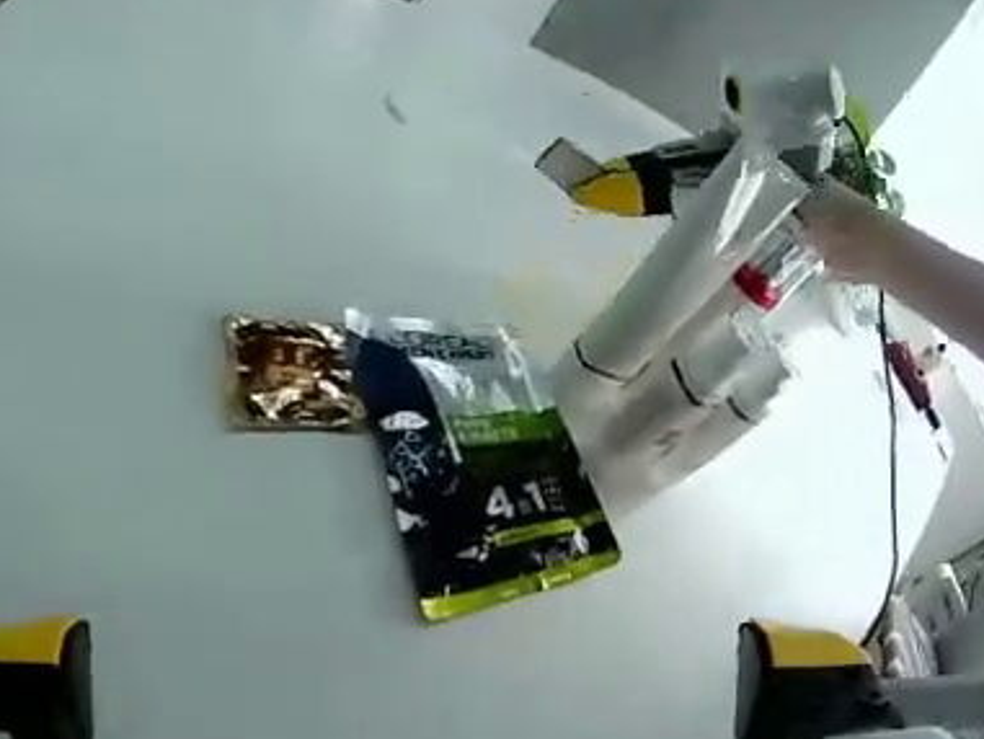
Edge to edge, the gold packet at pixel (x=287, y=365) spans 57 millimetres.
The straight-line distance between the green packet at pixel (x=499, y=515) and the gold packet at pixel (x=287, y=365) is 121 millimetres.
